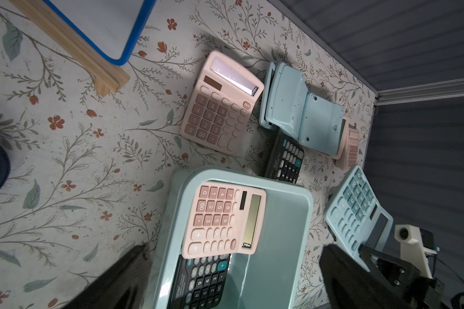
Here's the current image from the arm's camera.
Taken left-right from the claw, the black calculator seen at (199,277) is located 59 mm left.
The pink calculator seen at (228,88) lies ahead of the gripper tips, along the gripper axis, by 276 mm.
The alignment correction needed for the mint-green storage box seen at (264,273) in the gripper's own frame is 58 mm right and 244 mm down.
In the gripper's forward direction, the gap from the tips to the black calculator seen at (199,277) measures 133 mm.
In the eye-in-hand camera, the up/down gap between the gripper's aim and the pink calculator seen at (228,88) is 34 mm up.
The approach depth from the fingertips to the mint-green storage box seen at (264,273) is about 136 mm.
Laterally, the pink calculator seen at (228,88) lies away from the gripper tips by 7 mm left.
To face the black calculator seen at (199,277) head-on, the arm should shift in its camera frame down.
